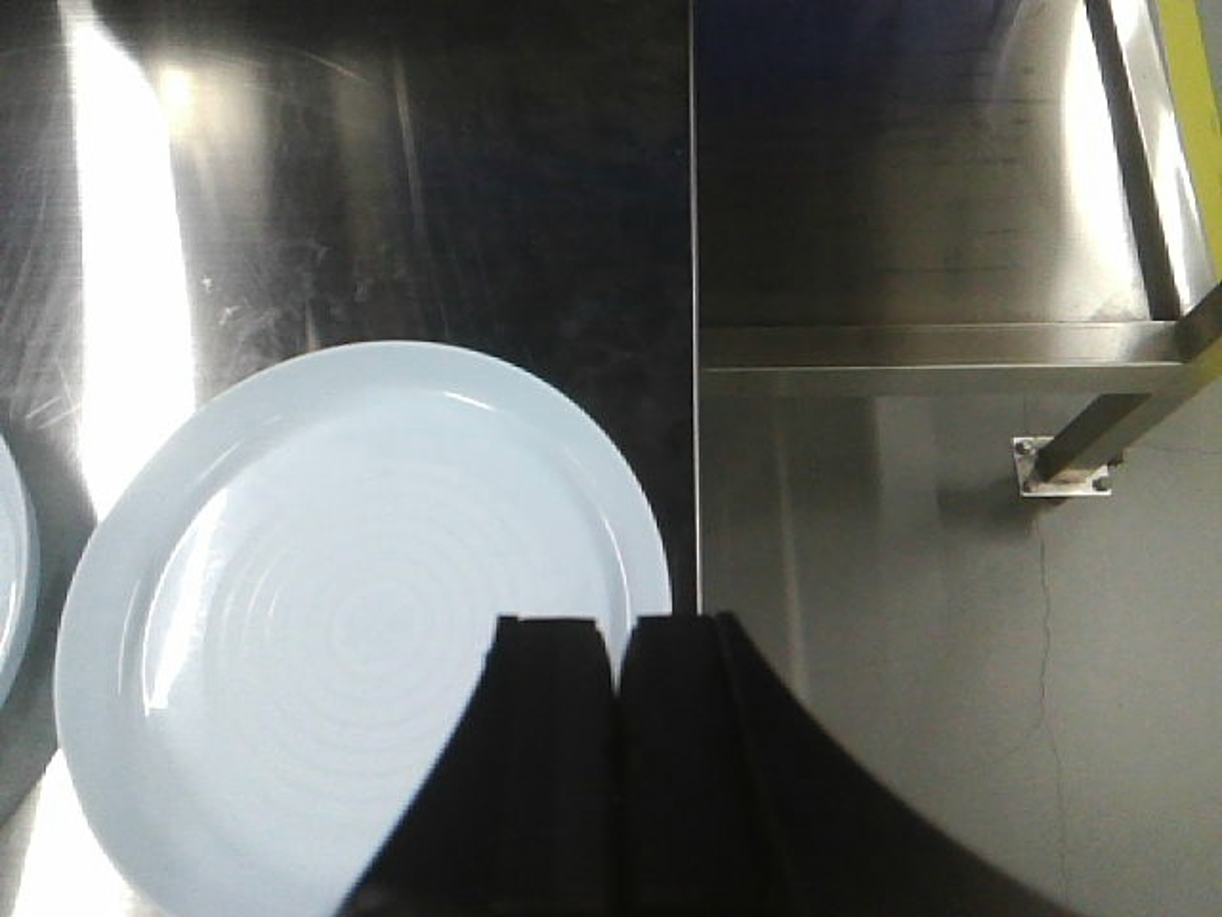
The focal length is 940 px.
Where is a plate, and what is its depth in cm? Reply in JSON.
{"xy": [291, 591], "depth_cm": 30.8}
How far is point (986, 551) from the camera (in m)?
1.084
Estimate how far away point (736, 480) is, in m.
1.151
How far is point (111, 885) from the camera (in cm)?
27.9
